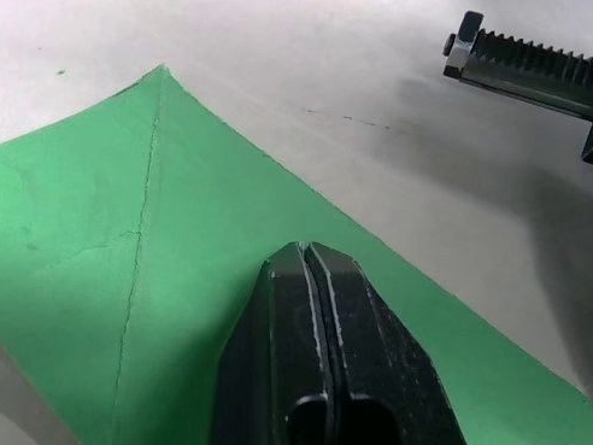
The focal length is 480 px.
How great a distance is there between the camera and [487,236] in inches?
4.83

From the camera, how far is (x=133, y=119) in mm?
120

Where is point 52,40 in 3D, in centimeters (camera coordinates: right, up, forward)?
(-7.4, 5.6, 14.0)

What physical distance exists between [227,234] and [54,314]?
1.52 inches

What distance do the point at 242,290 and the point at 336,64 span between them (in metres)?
0.092

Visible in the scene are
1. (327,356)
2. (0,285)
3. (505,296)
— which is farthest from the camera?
(505,296)

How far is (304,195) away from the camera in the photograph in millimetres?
118

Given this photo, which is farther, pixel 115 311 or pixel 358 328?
pixel 115 311

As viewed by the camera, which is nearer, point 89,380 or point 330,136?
point 89,380

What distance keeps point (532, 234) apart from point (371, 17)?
0.326 feet

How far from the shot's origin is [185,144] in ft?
0.382

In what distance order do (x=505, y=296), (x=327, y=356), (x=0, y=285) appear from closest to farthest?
(x=327, y=356), (x=0, y=285), (x=505, y=296)

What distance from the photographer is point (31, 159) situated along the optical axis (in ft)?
0.347

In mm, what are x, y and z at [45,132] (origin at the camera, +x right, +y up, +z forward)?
(-63, 23, 115)

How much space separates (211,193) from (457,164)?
0.233ft

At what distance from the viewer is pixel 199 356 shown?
0.086 metres

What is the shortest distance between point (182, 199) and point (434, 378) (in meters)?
0.068

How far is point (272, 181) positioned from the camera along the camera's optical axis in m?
0.117

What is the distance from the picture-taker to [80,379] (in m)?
0.079

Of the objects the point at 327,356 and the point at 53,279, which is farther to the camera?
the point at 53,279

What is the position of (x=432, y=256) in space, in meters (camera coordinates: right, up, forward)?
(0.032, -0.008, 0.115)

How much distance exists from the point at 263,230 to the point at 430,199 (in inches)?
1.88

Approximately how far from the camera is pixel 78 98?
4.97 inches
